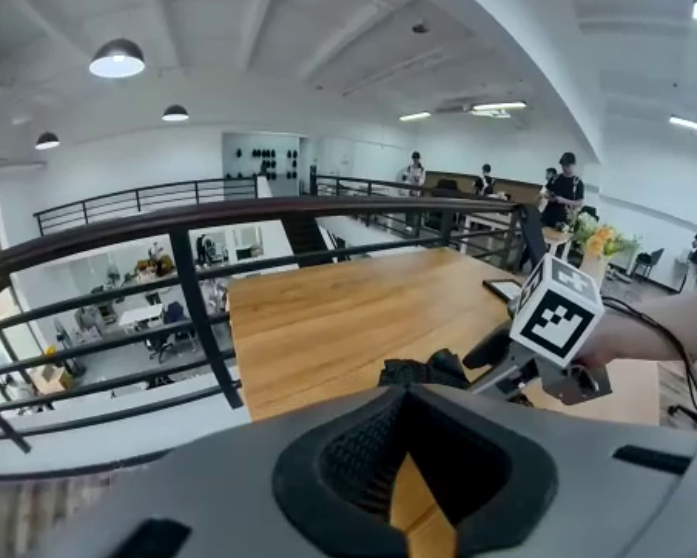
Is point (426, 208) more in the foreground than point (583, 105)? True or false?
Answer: true
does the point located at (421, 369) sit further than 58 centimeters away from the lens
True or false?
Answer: false
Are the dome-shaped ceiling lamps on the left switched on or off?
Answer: Switched on
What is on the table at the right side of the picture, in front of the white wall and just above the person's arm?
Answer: It is a bunch of flowers.
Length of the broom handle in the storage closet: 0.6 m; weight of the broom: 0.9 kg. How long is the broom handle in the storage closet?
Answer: The broom handle in the storage closet is 0.6 m long.
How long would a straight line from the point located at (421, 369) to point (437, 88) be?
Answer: 656.4 centimeters
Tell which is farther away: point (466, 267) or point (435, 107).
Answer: point (435, 107)
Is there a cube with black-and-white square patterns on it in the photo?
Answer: Yes, there is a cube with black-and-white patterns on the right.
